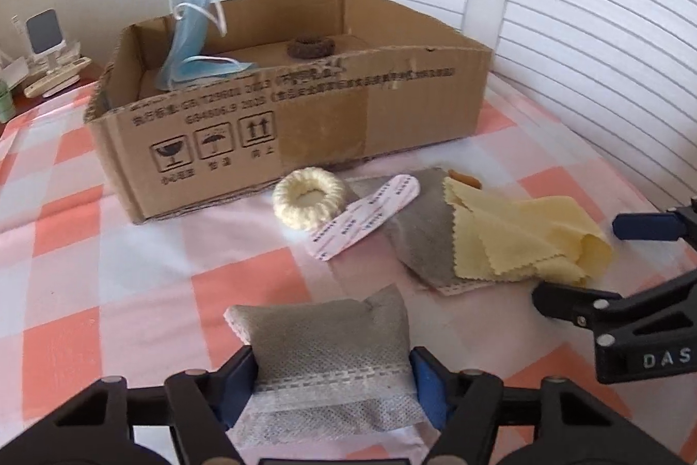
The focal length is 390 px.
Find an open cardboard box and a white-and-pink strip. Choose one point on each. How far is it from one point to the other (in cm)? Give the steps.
Open cardboard box: at (317, 122), depth ≈ 21.0 cm
White-and-pink strip: at (369, 216), depth ≈ 19.8 cm
Difference in the image plane ≈ 6.3 cm
Depth difference = 21.0 - 19.8 = 1.2 cm
Distance = √(difference in the image plane² + depth difference²) = √(6.3² + 1.2²) = 6.4 cm
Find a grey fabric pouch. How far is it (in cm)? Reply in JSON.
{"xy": [327, 344], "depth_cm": 14.0}
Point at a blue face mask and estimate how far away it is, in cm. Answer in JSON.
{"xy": [193, 45], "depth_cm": 28.7}
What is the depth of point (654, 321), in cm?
10.6
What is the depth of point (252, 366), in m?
0.131
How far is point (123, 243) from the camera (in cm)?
20.6
